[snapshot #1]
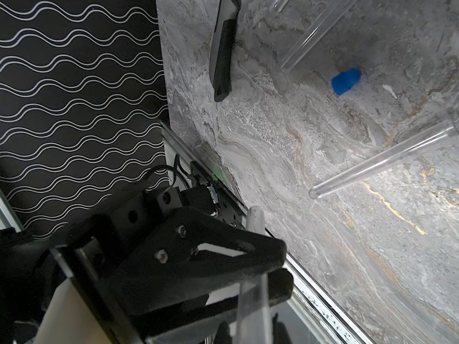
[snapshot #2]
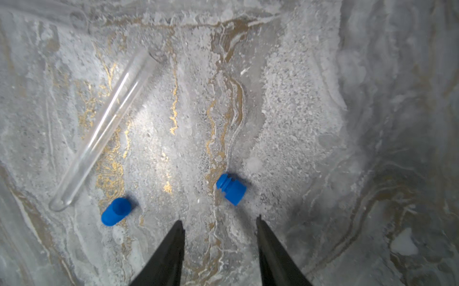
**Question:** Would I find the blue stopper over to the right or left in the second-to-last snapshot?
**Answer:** right

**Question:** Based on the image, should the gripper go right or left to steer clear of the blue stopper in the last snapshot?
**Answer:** right

